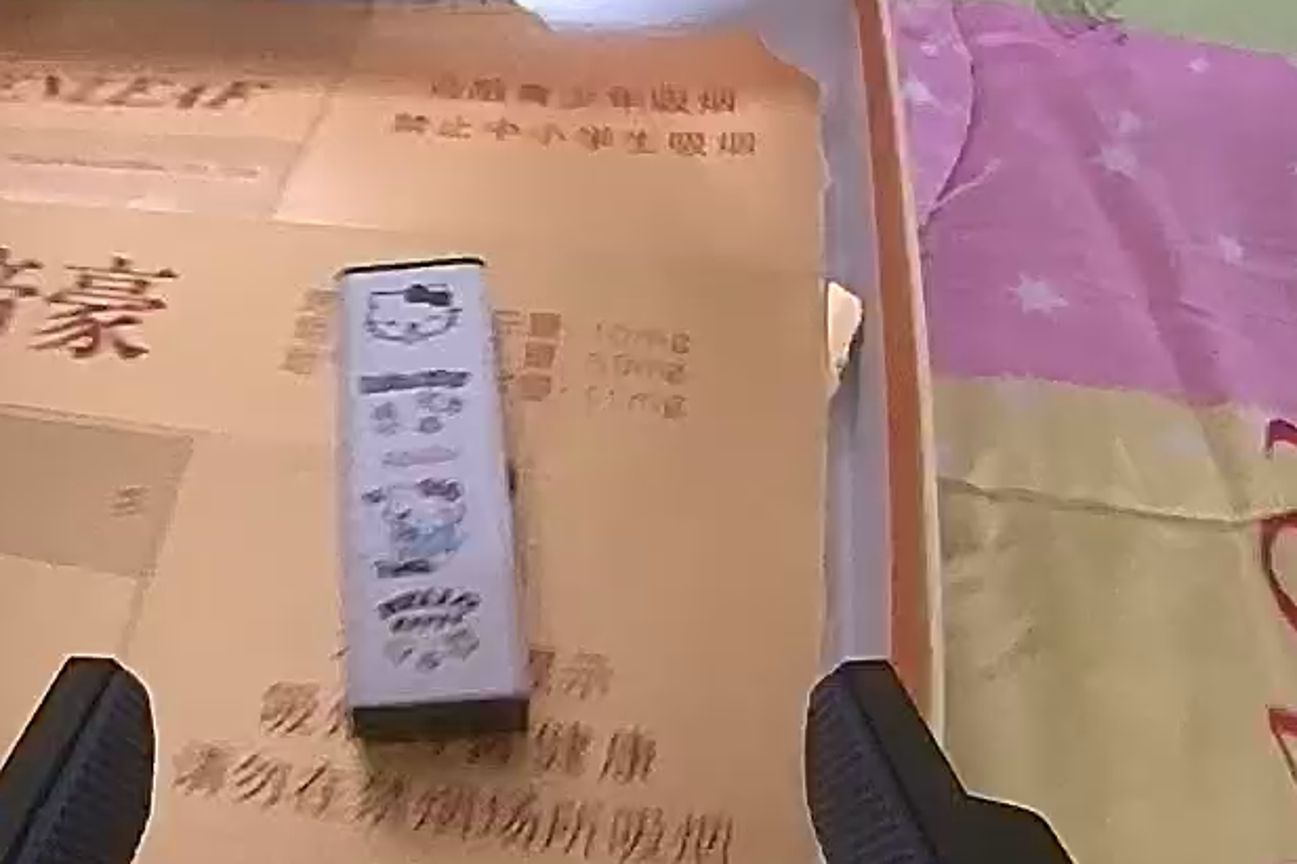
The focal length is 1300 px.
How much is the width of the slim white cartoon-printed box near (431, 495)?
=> around 2.6 cm
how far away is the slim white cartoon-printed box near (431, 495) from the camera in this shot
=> around 18.7 cm
